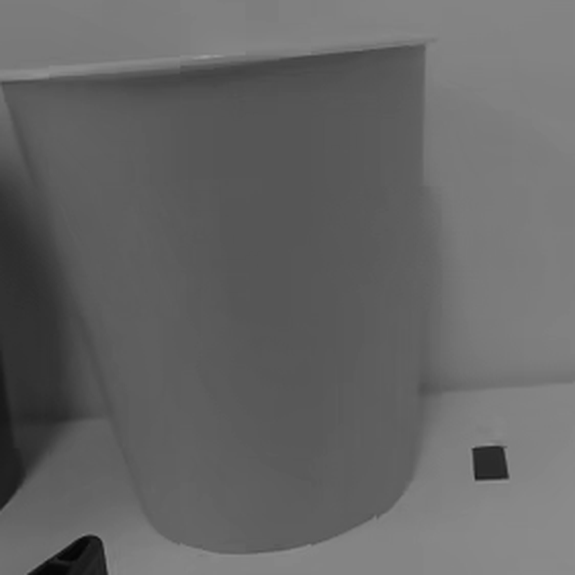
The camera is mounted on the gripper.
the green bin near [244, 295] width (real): 17cm
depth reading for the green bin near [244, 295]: 34cm
